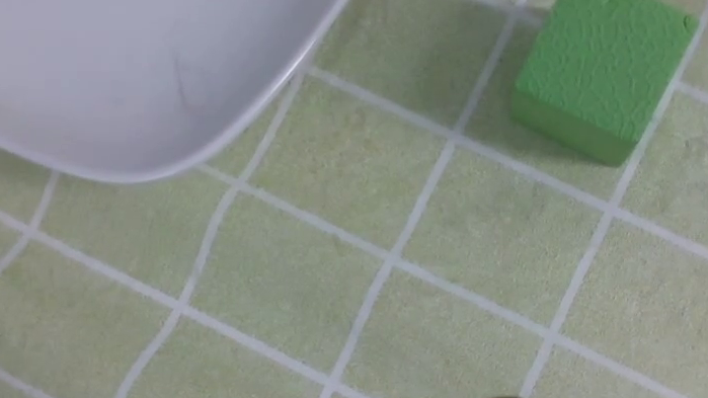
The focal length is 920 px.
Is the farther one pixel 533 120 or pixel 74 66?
pixel 74 66

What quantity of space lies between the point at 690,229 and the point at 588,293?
33 millimetres

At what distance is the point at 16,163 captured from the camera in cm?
27.8

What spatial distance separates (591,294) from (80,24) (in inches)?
6.55

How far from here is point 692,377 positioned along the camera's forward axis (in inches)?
9.56

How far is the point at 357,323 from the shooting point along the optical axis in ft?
0.843

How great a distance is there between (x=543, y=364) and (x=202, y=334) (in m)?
0.096

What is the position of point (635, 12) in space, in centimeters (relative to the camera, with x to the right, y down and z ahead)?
(7.0, -4.7, 22.7)

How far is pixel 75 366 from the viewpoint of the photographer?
0.867 feet

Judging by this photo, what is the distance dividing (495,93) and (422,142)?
0.083 feet

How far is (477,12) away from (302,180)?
0.232 feet

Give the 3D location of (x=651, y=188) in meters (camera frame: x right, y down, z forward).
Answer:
(0.084, -0.003, 0.253)

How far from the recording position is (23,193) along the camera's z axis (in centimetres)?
27.5

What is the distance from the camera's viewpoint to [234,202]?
0.877 ft

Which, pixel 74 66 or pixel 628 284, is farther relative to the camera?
pixel 74 66

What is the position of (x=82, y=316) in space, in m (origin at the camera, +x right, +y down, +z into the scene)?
(-0.077, 0.034, 0.267)

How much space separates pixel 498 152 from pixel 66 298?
0.130m

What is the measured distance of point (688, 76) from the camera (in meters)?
0.258

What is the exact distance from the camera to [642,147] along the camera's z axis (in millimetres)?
256

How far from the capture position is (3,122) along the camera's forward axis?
26.9cm
